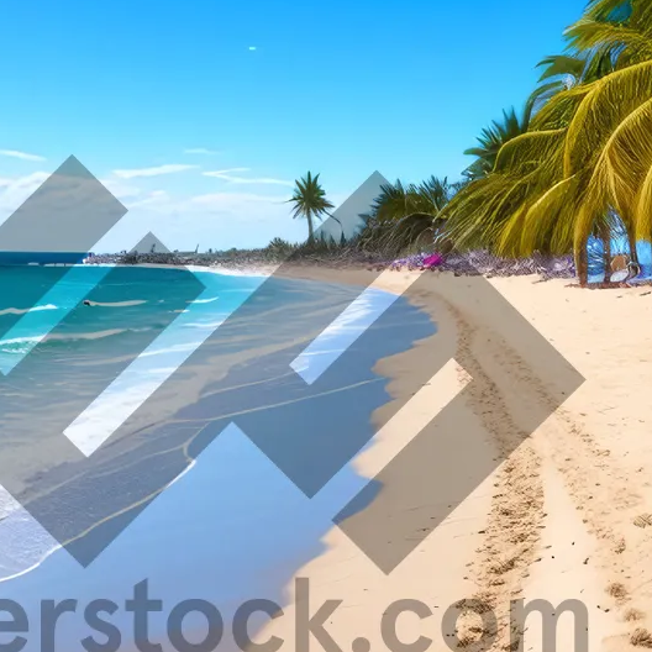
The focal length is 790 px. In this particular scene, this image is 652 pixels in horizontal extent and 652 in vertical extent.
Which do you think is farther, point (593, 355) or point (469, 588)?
point (593, 355)

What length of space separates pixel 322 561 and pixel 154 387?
34.5ft

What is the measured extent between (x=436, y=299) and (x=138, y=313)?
1843 centimetres

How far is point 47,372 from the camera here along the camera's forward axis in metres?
19.6

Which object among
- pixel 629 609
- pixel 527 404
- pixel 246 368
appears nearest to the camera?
pixel 629 609

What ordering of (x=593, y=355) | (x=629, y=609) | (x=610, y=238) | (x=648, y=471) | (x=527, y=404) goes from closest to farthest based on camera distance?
(x=629, y=609) < (x=648, y=471) < (x=527, y=404) < (x=593, y=355) < (x=610, y=238)

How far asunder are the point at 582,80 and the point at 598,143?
8.29 m

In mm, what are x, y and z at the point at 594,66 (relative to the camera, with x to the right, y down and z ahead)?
(6673, -6522, 21936)

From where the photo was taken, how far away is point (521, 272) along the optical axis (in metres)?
46.6

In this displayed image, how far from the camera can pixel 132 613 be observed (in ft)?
17.4

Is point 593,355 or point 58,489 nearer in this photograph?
point 58,489

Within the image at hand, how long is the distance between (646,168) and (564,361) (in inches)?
150

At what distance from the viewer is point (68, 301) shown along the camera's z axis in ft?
198

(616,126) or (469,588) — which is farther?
(616,126)

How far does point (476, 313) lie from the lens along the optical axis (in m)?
26.6

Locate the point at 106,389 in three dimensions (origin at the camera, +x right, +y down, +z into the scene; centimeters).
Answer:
(-461, 135, 1606)

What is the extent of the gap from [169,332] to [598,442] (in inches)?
969

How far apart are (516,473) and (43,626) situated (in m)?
4.41

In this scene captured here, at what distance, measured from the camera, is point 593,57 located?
22.5 metres

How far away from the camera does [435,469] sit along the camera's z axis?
8.29m

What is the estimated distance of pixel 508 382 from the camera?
40.8 feet

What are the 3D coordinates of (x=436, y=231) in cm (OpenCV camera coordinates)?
(837, -724, 6552)

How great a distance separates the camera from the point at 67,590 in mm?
5735
